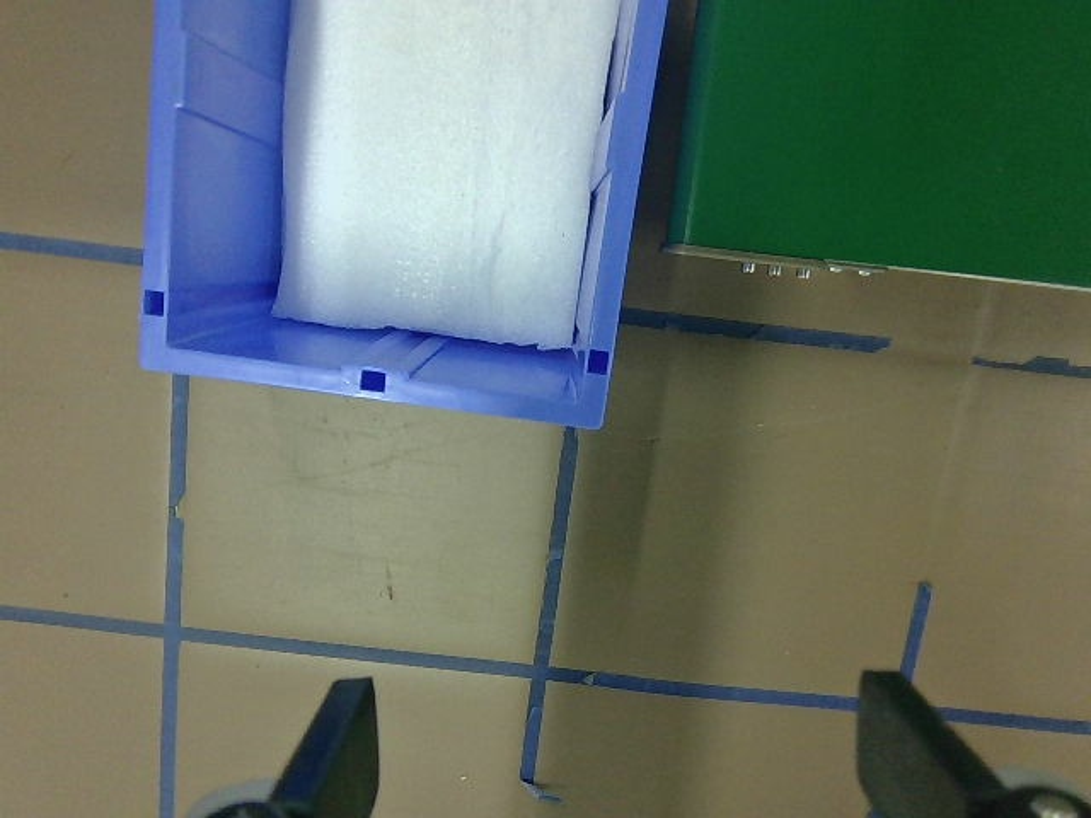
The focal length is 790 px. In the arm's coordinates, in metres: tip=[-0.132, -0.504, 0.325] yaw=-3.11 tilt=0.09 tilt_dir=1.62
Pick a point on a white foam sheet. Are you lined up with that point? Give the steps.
White foam sheet: pixel (440, 118)
Spot straight below the gripper: (569, 404)
Error right in the picture: about -0.068 m
Error up in the picture: about 0.160 m
Picture right, in the arm's axes = (cos(yaw), sin(yaw)) = (cos(-3.11), sin(-3.11)) = (-1.000, -0.032)
Picture up, in the arm's axes = (-sin(yaw), cos(yaw)) = (0.032, -1.000)
Move = error right * picture right + error up * picture up = -0.068 * (-1.000, -0.032) + 0.160 * (0.032, -1.000) = (0.073, -0.158) m
New position = tip + move = (-0.132, -0.504) + (0.073, -0.158) = (-0.059, -0.662) m
Length of the move = sqrt(0.073^2 + (-0.158)^2) = 0.174 m
Lined up (within 0.02 m)? 0.174 >= 0.02, so no
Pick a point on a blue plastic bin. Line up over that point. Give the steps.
Blue plastic bin: pixel (217, 75)
Spot straight below the gripper: (569, 404)
Error right in the picture: about -0.156 m
Error up in the picture: about 0.167 m
Picture right, in the arm's axes = (cos(yaw), sin(yaw)) = (cos(-3.11), sin(-3.11)) = (-1.000, -0.032)
Picture up, in the arm's axes = (-sin(yaw), cos(yaw)) = (0.032, -1.000)
Move = error right * picture right + error up * picture up = -0.156 * (-1.000, -0.032) + 0.167 * (0.032, -1.000) = (0.161, -0.162) m
New position = tip + move = (-0.132, -0.504) + (0.161, -0.162) = (0.029, -0.666) m
Length of the move = sqrt(0.161^2 + (-0.162)^2) = 0.228 m
Already lined up (within 0.02 m)? 0.228 >= 0.02, so no
